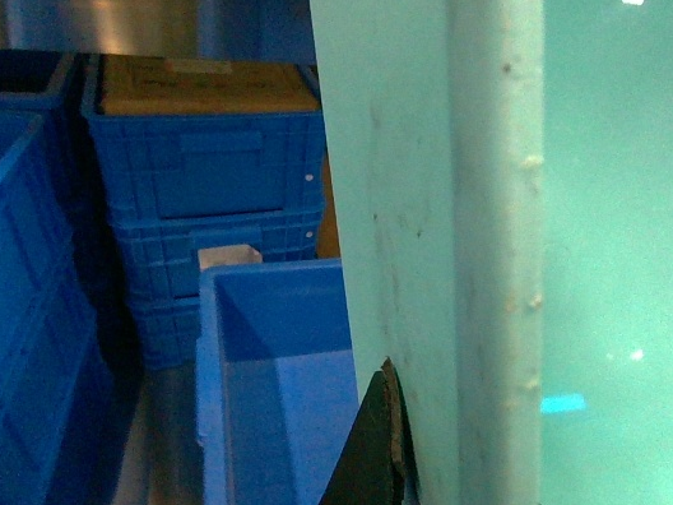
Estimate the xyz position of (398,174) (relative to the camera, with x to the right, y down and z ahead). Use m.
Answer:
(0.009, -0.011, 0.075)

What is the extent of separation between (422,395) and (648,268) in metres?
0.126

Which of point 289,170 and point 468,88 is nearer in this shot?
point 468,88

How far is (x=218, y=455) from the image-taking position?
442mm

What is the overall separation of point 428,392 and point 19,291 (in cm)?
59.4

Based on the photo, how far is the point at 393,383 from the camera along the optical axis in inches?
3.56

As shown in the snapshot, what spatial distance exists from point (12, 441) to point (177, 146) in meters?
0.382

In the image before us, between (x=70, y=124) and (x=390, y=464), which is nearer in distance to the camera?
(x=390, y=464)

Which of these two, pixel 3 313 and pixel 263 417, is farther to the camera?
pixel 263 417

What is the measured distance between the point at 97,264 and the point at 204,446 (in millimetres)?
475

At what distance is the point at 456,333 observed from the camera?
2.37 inches

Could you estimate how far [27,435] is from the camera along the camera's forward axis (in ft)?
1.861

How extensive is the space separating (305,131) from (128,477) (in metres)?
0.574

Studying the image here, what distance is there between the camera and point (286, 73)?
82.0 cm

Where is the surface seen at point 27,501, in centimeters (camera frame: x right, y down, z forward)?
(-33.1, 26.8, 55.6)

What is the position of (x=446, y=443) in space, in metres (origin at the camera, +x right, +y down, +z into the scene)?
(0.016, 0.028, 0.073)

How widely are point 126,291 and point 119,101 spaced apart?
290 mm

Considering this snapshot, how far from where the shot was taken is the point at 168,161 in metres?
0.685

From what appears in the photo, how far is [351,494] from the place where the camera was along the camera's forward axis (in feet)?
0.220

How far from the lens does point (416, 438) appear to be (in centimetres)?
8.2

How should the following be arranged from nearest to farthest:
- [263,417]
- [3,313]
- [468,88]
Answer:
1. [468,88]
2. [3,313]
3. [263,417]

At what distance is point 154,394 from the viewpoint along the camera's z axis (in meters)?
0.881

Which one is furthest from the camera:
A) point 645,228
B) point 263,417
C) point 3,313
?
point 263,417
